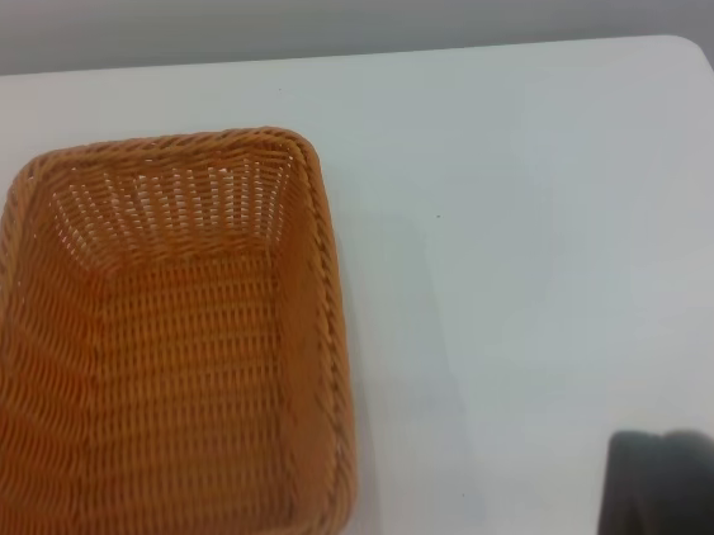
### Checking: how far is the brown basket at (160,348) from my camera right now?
around 51.1 centimetres

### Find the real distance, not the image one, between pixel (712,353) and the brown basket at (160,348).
around 36.1 centimetres

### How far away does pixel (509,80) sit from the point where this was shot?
around 70.0 centimetres

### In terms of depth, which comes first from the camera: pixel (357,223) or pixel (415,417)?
pixel (415,417)

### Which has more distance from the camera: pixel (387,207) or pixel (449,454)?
pixel (387,207)

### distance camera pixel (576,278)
around 54.8 centimetres

